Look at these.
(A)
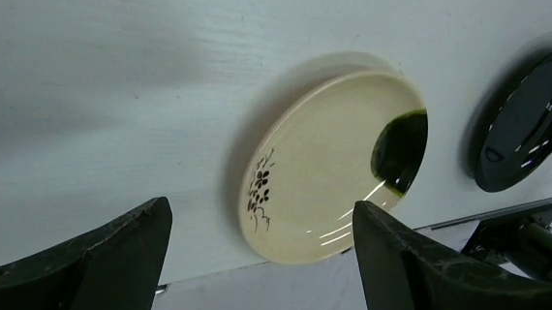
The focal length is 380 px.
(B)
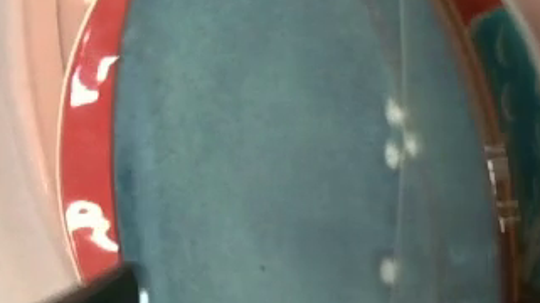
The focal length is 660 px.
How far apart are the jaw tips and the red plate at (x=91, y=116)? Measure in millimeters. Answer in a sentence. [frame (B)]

From the fingertips, the distance to the red plate at (x=91, y=116) comes to 137 millimeters.

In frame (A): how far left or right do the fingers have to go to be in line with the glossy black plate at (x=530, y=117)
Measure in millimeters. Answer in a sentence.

The horizontal offset in the image from the tool tip to the glossy black plate at (x=530, y=117) is 257 millimeters right.

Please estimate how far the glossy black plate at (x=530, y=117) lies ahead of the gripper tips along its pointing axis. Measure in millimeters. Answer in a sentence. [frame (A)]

In the gripper's forward direction, the gap from the tips to the glossy black plate at (x=530, y=117) measures 190 millimeters.

